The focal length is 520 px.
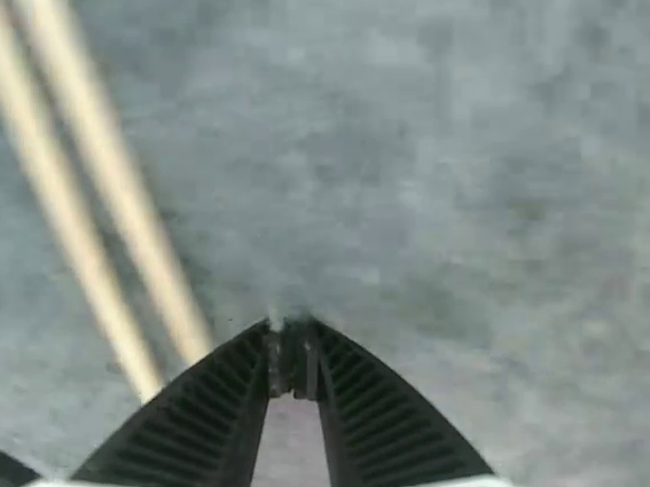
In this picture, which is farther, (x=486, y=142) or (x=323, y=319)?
(x=323, y=319)

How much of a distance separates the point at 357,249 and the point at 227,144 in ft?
0.116

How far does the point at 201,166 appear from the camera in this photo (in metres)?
0.105

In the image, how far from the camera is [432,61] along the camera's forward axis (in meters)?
0.095

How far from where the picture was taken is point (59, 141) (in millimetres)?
103

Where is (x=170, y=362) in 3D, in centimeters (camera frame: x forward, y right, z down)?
(13.1, -3.9, 3.0)

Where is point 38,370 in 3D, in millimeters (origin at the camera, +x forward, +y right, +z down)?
(133, -72, 32)

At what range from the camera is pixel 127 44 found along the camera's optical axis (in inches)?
3.72

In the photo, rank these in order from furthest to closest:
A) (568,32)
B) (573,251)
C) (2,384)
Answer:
(2,384), (573,251), (568,32)

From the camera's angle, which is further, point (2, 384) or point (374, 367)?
point (2, 384)

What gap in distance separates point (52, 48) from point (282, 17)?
4.1cm

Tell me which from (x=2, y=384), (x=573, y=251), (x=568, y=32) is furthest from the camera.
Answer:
(x=2, y=384)

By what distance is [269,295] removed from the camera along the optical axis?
0.121 m

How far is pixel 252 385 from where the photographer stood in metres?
0.103

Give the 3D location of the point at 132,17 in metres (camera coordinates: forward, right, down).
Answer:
(0.092, -0.034, -0.040)

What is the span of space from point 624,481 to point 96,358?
15.1 centimetres

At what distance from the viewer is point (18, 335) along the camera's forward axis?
0.417ft

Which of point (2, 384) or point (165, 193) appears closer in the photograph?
point (165, 193)

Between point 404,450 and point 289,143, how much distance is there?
0.199 ft

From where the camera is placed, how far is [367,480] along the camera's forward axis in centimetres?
8.3

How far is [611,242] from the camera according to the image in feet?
0.368

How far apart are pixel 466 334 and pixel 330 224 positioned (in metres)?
0.044

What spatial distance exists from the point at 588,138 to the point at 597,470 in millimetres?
101
